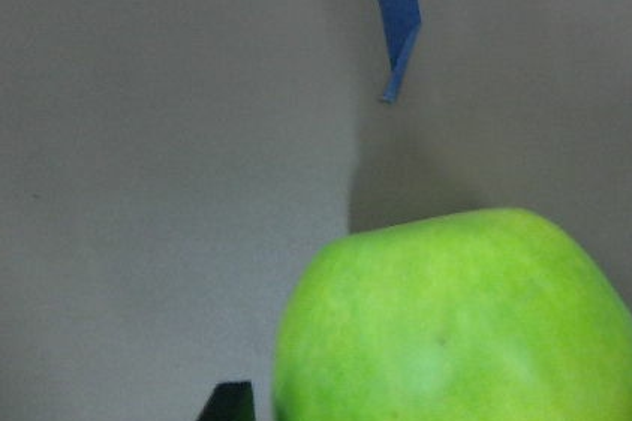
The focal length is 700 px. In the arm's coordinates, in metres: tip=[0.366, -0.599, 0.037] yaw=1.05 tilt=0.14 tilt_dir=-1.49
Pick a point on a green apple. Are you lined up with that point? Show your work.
Green apple: at (462, 360)
Spot straight below the gripper: (461, 393)
Error right in the picture ≈ 0.001 m
Error up in the picture ≈ 0.022 m
Picture right, in the arm's axes = (cos(yaw), sin(yaw)) = (cos(1.05), sin(1.05)) = (0.498, 0.867)
Picture up, in the arm's axes = (-sin(yaw), cos(yaw)) = (-0.867, 0.498)
Move = error right * picture right + error up * picture up = 0.001 * (0.498, 0.867) + 0.022 * (-0.867, 0.498) = (-0.019, 0.012) m
Goal = tip + move = (0.366, -0.599) + (-0.019, 0.012) = (0.347, -0.587) m
Length of the move = sqrt((-0.019)^2 + 0.012^2) = 0.022 m
Lined up (within 0.02 m)? 0.022 >= 0.02, so no
